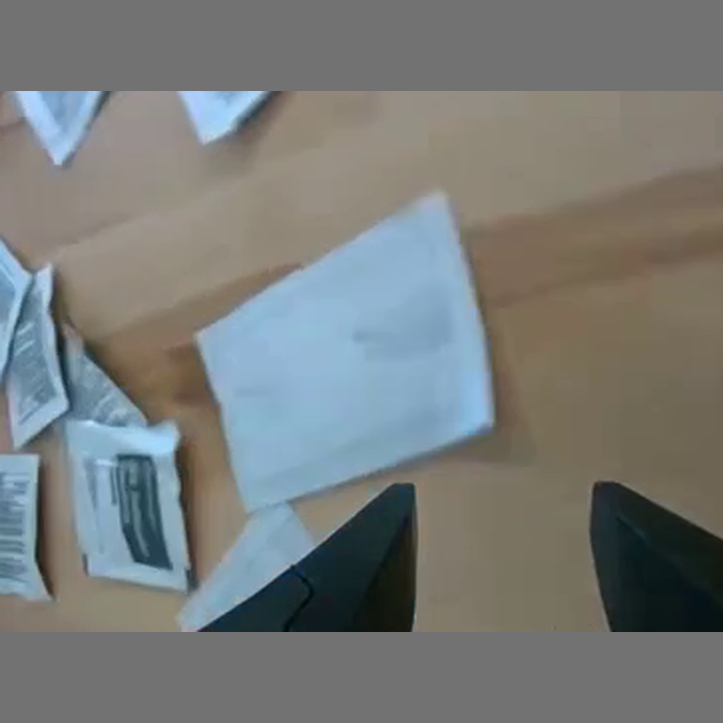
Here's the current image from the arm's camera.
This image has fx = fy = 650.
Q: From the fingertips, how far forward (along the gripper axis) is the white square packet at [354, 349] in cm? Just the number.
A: 5
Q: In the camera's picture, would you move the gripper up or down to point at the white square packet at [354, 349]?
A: up
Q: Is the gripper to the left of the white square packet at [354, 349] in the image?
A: No
